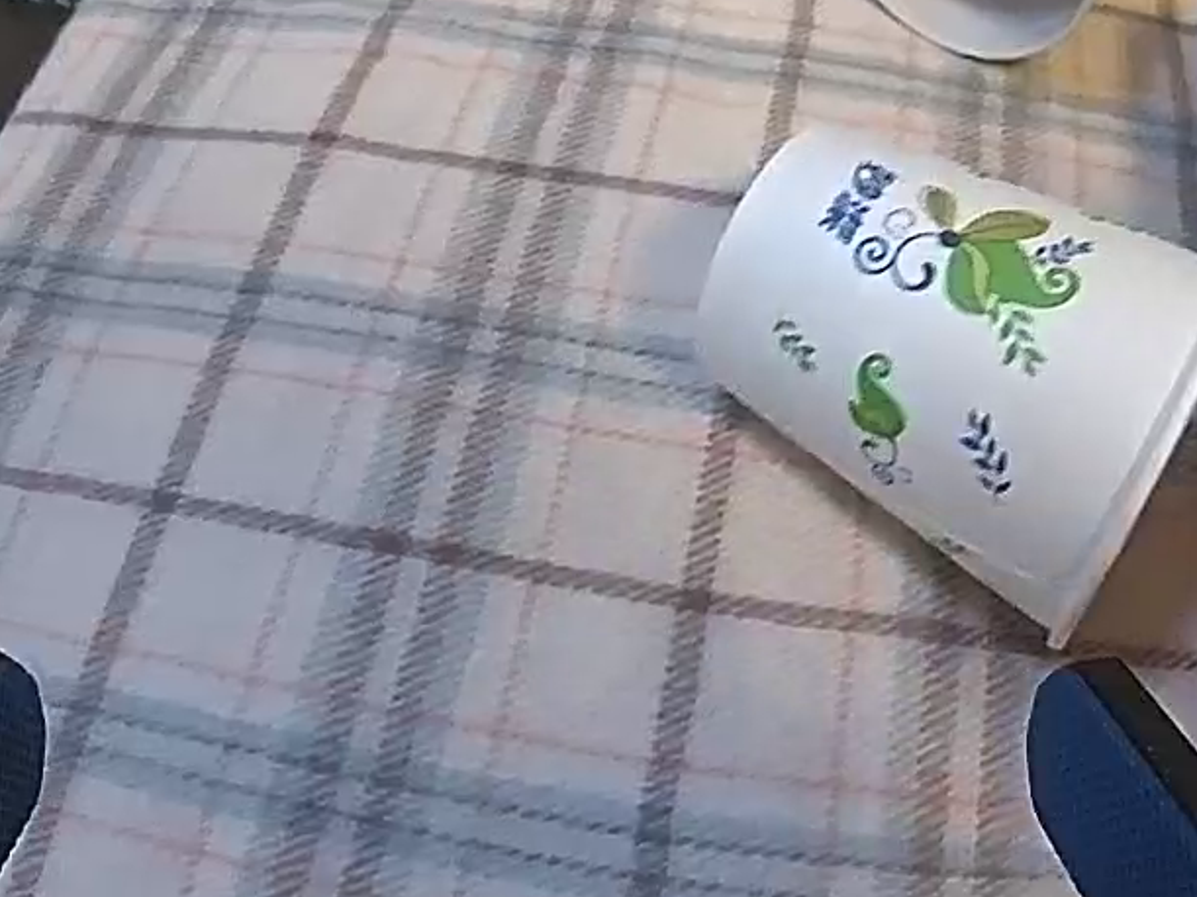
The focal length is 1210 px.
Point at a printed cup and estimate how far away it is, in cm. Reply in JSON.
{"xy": [951, 335], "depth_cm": 17.3}
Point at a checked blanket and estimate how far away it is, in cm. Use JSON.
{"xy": [527, 753], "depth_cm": 19.2}
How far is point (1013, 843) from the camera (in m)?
0.18
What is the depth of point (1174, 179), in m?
0.27
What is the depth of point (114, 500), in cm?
22.0
